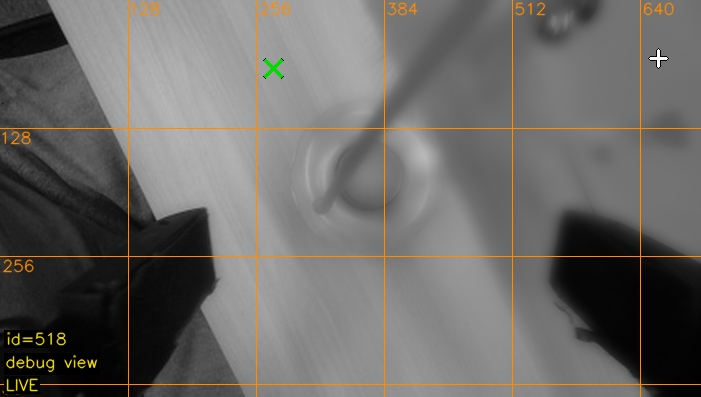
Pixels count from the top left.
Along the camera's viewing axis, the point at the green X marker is 0.25 m out.
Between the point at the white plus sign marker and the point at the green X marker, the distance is 0.21 m.
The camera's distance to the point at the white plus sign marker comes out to 0.16 m.
